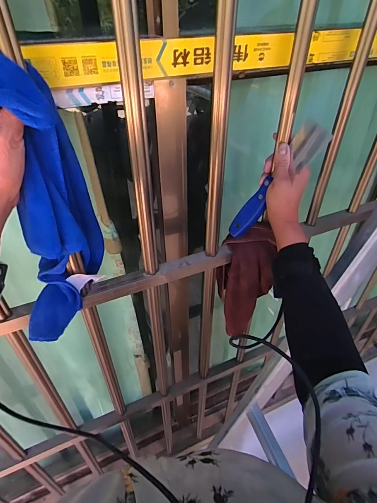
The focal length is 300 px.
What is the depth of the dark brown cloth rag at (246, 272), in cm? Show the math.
Opposite edges: (254, 225), (238, 336)
Actual size ~ 22.7 cm
Size in the image = sqrt((254 - 238)**2 + (336 - 225)**2) = 112 px
Distance = focal length * actual size / size in the image = 300 * 22.7 / 112 = 60.8 cm
